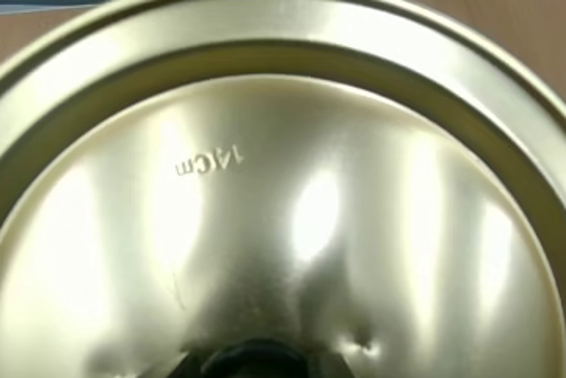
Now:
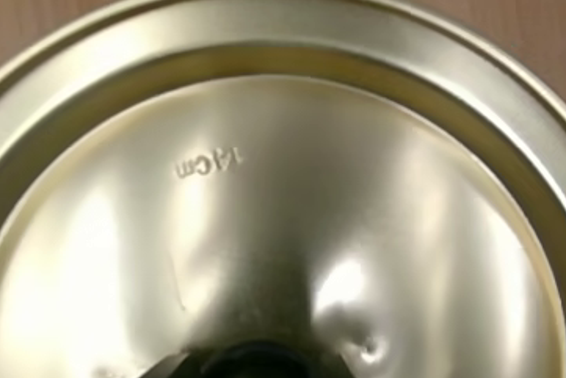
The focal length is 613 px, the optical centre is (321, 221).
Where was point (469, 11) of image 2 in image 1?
hidden
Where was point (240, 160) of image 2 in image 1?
moved
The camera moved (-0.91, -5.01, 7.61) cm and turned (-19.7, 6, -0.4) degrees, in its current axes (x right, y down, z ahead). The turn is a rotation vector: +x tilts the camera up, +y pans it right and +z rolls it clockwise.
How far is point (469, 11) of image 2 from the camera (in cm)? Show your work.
In image 1: hidden, so can't triangulate
Depth ≈ 28.4 cm
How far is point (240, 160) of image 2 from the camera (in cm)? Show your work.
In image 1: it moved, so can't triangulate
Depth ≈ 14.8 cm
